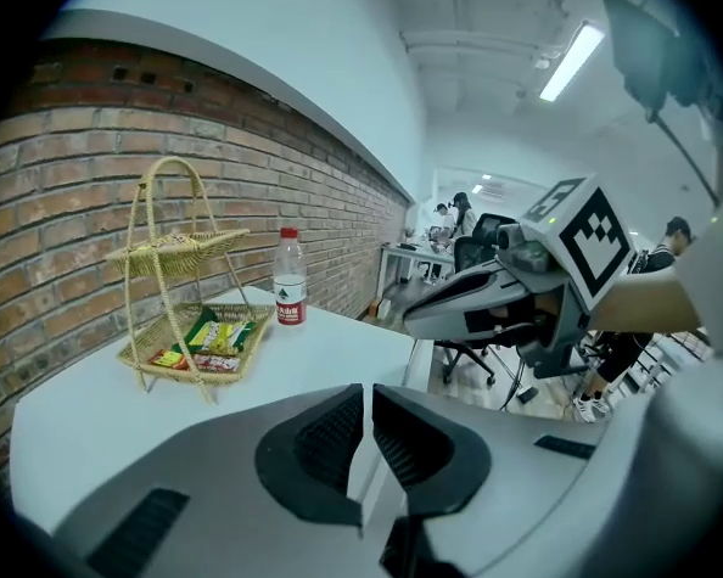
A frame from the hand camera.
depth of the point at (x=354, y=138)
Report lengths in centimetres. Answer: That's 78 cm.
The point at (x=291, y=252) is how far from the camera (centimetres)? Answer: I'd estimate 33 cm.
Taking the point at (x=296, y=189) as the closer one, how much farther is the point at (x=315, y=306) (centimetres)? Answer: The point at (x=315, y=306) is farther by 36 cm.
Estimate the distance between the camera and the point at (x=495, y=387). Report lengths in centimetres. Answer: About 115 cm.
Can you estimate how far the point at (x=495, y=387) is from the point at (x=315, y=306) (centimetres)? Answer: Around 150 cm.
How far back from the lens is the point at (x=469, y=243) (centimetres)? Answer: Approximately 98 cm.
Quick one: depth of the point at (x=343, y=374) (centimetres)? Answer: The camera is 31 cm from the point at (x=343, y=374).
